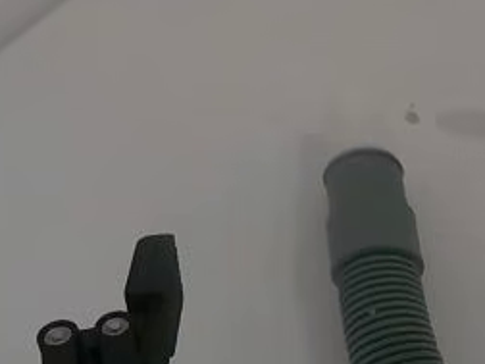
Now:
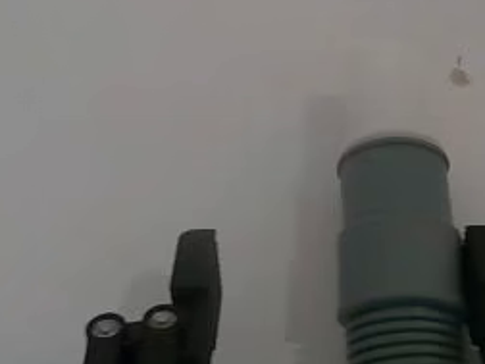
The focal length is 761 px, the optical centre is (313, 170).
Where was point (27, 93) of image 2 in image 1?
[93, 136]
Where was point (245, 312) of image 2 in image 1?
[256, 278]
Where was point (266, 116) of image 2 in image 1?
[269, 147]
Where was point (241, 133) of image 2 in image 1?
[251, 159]
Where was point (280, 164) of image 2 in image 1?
[279, 179]
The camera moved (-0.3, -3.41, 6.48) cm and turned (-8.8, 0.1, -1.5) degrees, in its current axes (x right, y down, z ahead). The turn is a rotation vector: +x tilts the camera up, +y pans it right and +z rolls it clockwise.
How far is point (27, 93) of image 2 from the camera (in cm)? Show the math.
Match in image 1: (93, 136)
Lens distortion: small
Corrected for the turn = (93, 136) rotated by (8.8, -0.1, 1.5) degrees = (90, 11)
Shift in y = 11 - 93 = -82 px
Pixels from centre = 11 - 170 = -159 px
Depth = (focal length * move down - pixels from centre * move ahead) / shift = (761 * (-3.41) - (-159) * 6.48) / (-82) = (-2595.01 - (-1030.32)) / (-82) = -1564.69 / (-82) = 19.1 cm
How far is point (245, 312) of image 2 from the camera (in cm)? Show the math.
Match in image 1: (256, 278)
Lens distortion: small
Corrected for the turn = (256, 278) rotated by (8.8, -0.1, 1.5) degrees = (254, 159)
Shift in y = 159 - 312 = -153 px
Pixels from centre = 159 - 170 = -11 px
Depth = (focal length * move down - pixels from centre * move ahead) / shift = (761 * (-3.41) - (-11) * 6.48) / (-153) = (-2595.01 - (-71.28)) / (-153) = -2523.73 / (-153) = 16.5 cm
